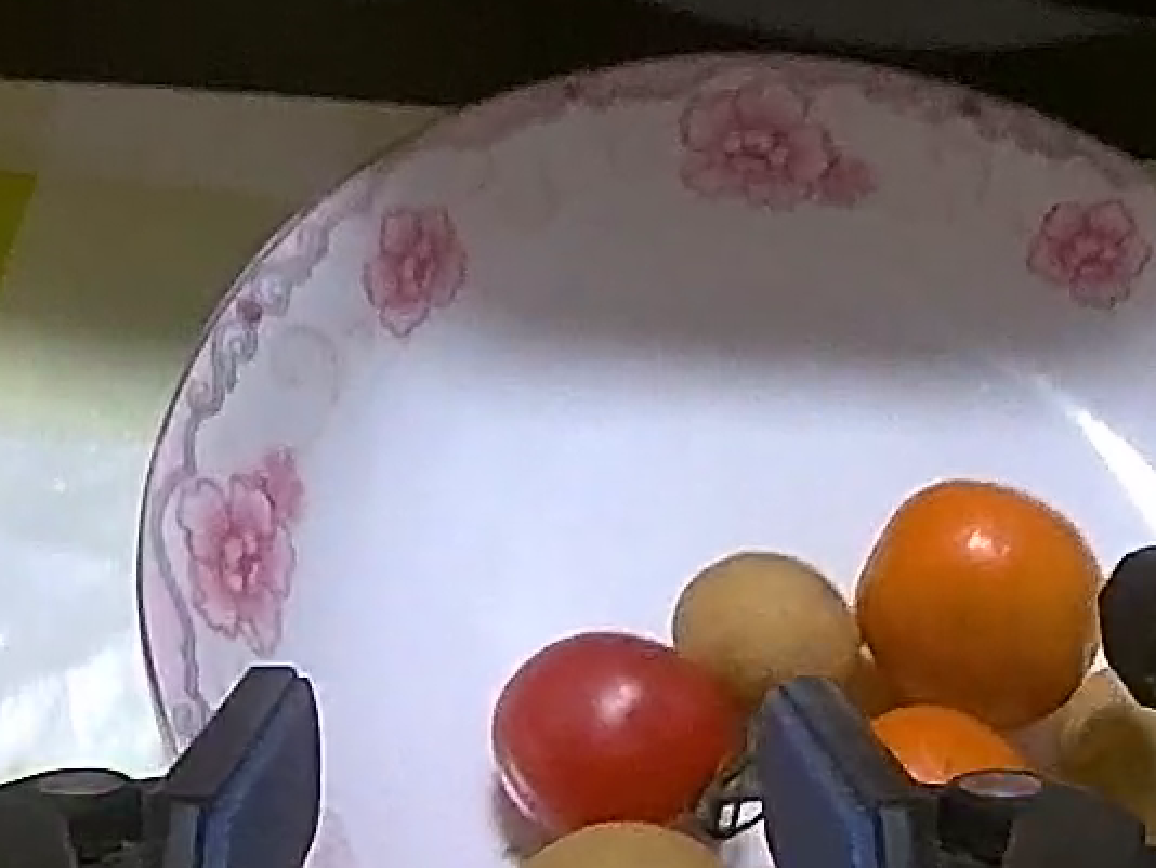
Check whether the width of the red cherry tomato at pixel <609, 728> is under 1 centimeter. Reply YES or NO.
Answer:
NO
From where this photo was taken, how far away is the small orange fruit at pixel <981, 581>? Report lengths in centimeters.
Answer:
20.3 centimeters
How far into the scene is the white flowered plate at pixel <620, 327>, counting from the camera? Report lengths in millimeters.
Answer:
259 millimeters
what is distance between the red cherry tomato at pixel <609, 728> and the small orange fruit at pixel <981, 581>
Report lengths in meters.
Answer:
0.052 meters
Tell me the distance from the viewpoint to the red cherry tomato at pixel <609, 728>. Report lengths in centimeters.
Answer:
19.5 centimeters
